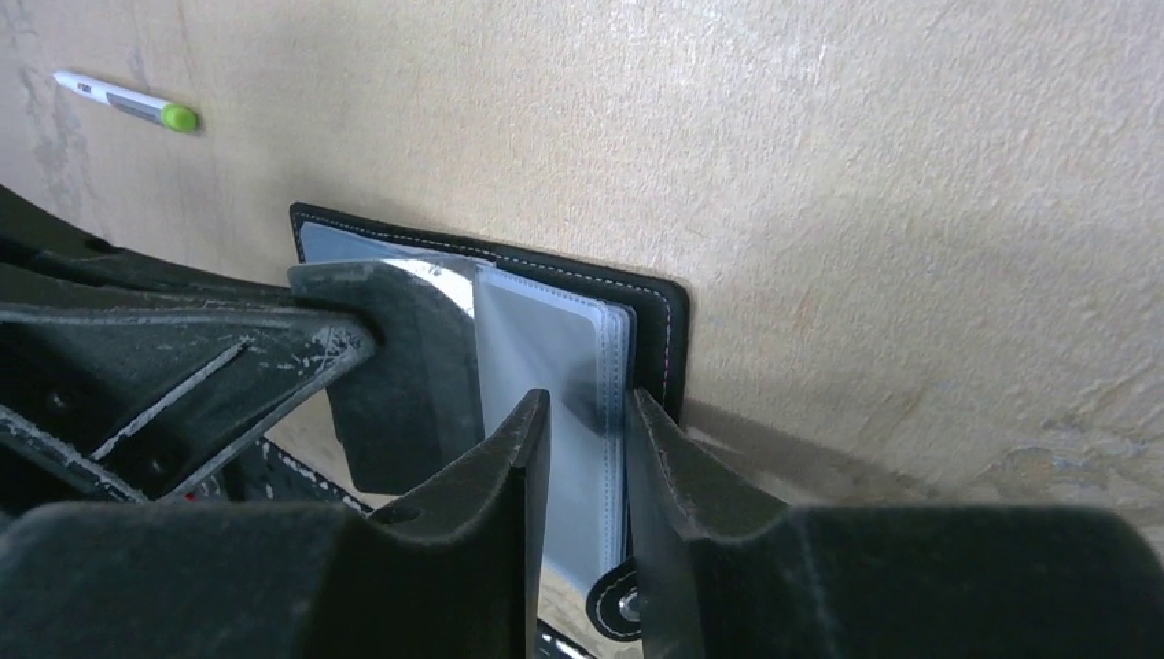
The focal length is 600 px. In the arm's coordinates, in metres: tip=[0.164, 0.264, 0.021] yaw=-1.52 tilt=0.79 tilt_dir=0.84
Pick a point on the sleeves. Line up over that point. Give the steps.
Sleeves: pixel (611, 371)
Spot straight below the gripper: (595, 395)
Error right in the picture ≈ 0.005 m
Error up in the picture ≈ 0.008 m
Picture right, in the arm's axes = (cos(yaw), sin(yaw)) = (cos(-1.52), sin(-1.52)) = (0.051, -0.999)
Picture up, in the arm's axes = (-sin(yaw), cos(yaw)) = (0.999, 0.051)
Move = error right × picture right + error up × picture up = 0.005 × (0.051, -0.999) + 0.008 × (0.999, 0.051) = (0.008, -0.005) m
New position = tip + move = (0.164, 0.264) + (0.008, -0.005) = (0.172, 0.259) m
Length of the move = √(0.008² + (-0.005)²) = 0.009 m
Already lined up (within 0.02 m)? 0.009 < 0.02, so yes
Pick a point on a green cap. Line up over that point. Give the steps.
Green cap: pixel (179, 118)
Spot straight below the gripper: (595, 395)
Error right in the picture ≈ -0.200 m
Error up in the picture ≈ 0.066 m
Picture right, in the arm's axes = (cos(yaw), sin(yaw)) = (cos(-1.52), sin(-1.52)) = (0.051, -0.999)
Picture up, in the arm's axes = (-sin(yaw), cos(yaw)) = (0.999, 0.051)
Move = error right × picture right + error up × picture up = -0.200 × (0.051, -0.999) + 0.066 × (0.999, 0.051) = (0.056, 0.203) m
New position = tip + move = (0.164, 0.264) + (0.056, 0.203) = (0.220, 0.467) m
Length of the move = √(0.056² + 0.203²) = 0.211 m
Already lined up (within 0.02 m)? 0.211 ≥ 0.02, so no
